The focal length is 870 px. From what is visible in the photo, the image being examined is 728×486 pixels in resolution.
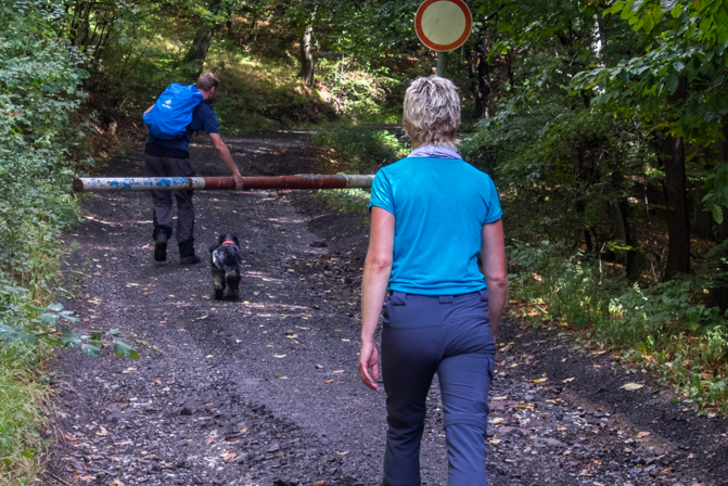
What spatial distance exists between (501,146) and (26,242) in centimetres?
730

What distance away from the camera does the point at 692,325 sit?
8.09 metres

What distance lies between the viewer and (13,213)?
949cm

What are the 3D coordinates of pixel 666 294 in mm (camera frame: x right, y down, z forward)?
(2944, 504, 8783)

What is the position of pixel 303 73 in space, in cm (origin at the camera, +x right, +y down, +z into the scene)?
(-267, -741, 3783)

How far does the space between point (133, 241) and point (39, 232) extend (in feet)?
9.67

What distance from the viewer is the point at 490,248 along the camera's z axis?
4050 mm

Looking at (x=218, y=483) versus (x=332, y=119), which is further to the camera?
(x=332, y=119)

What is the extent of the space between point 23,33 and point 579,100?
25.2 feet

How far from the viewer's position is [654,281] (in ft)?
42.4

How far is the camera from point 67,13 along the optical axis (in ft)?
48.8

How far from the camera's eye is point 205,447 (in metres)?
6.14

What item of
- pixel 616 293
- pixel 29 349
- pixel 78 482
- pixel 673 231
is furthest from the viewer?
pixel 673 231

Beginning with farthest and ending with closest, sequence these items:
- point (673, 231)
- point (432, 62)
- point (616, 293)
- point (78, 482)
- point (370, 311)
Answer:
point (432, 62) > point (673, 231) > point (616, 293) > point (78, 482) > point (370, 311)

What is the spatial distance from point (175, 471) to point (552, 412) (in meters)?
3.09

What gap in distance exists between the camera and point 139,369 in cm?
770

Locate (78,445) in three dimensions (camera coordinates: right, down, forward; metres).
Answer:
(-1.98, 1.41, 5.90)

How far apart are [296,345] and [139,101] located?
18.7 metres

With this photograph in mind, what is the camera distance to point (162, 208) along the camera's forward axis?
11.4 meters

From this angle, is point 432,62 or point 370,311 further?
point 432,62

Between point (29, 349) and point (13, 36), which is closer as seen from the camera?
point (29, 349)

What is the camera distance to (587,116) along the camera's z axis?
10.4 metres

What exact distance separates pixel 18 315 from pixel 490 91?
15.2 metres
